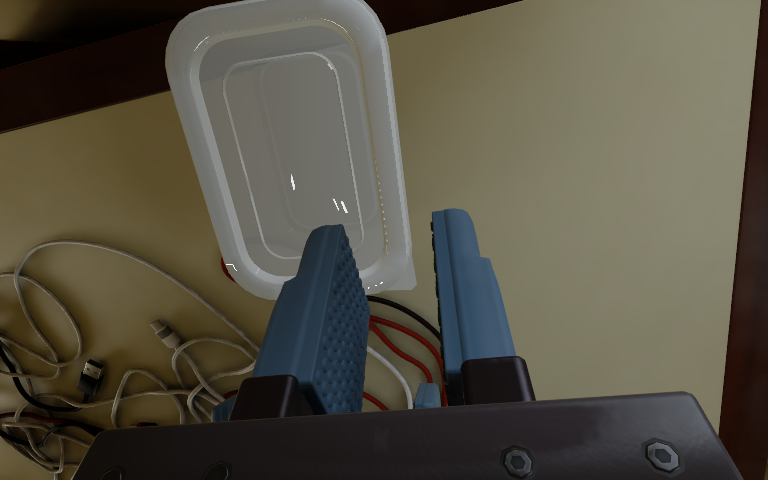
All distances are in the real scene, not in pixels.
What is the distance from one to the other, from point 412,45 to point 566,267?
0.508 feet

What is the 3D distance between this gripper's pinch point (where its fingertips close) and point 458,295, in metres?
0.04

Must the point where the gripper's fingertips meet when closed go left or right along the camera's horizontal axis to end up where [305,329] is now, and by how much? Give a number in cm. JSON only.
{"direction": "left", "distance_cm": 2.1}

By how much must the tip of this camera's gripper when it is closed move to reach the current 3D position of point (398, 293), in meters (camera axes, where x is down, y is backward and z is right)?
(0.027, -0.145, 0.005)

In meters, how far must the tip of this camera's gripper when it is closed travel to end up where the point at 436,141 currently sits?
0.12

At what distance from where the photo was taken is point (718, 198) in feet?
0.75

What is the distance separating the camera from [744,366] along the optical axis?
0.27 metres

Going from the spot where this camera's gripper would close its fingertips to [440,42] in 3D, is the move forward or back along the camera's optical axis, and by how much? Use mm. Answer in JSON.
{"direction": "forward", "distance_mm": 83}

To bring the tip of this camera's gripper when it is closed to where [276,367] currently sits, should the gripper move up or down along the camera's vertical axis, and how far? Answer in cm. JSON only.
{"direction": "down", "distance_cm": 1.7}

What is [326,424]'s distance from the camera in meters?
0.07

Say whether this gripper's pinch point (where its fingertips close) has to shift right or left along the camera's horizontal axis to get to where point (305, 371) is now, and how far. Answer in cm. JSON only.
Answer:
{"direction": "left", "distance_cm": 2.0}

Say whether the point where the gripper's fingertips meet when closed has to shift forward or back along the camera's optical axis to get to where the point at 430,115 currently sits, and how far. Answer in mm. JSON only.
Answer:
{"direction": "forward", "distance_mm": 98}

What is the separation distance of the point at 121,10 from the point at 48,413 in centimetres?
32.8

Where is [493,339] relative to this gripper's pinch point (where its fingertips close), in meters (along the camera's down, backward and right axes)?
(0.011, 0.051, 0.016)

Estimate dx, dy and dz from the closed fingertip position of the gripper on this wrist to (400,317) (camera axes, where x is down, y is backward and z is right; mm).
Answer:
(44, -152, 7)

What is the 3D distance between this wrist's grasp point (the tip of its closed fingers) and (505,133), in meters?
0.13

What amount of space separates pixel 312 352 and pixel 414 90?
0.17 m

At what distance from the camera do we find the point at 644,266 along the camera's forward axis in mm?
249

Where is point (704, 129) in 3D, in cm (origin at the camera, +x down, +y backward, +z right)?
(-5.6, -21.7, 16.4)

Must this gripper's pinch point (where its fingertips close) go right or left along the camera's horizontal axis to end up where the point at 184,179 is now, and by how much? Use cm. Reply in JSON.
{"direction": "left", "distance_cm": 12.7}
